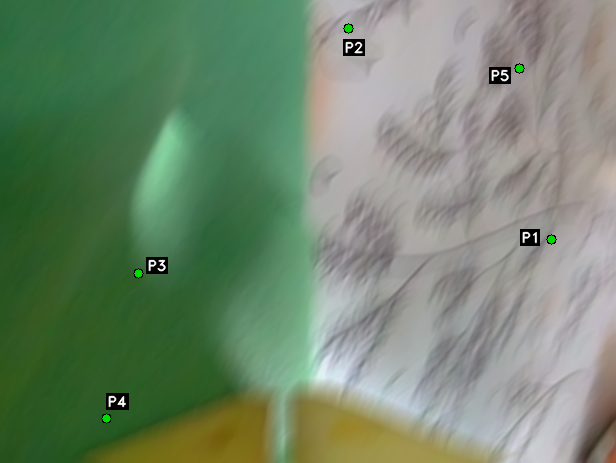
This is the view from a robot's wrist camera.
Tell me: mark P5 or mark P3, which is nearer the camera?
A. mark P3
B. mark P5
A
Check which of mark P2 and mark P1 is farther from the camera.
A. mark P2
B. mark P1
B
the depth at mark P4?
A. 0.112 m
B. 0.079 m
B
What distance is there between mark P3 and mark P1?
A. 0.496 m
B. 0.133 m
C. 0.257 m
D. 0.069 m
B
